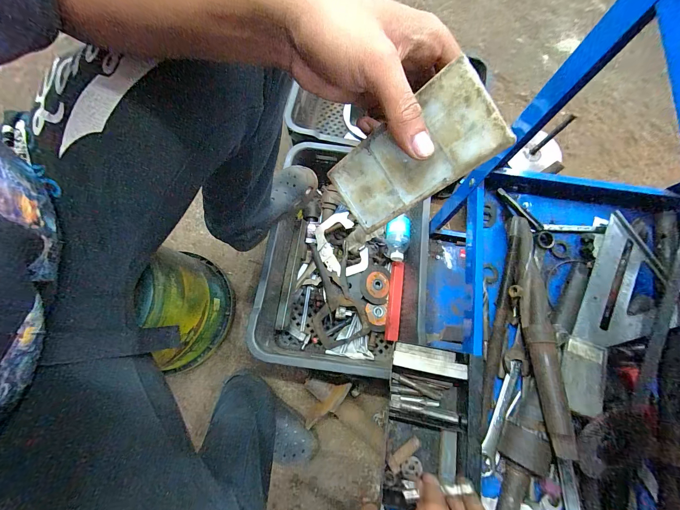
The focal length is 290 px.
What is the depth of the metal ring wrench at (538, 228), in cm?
47.5
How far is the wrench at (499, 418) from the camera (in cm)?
40.2
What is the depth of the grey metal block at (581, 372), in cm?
37.7
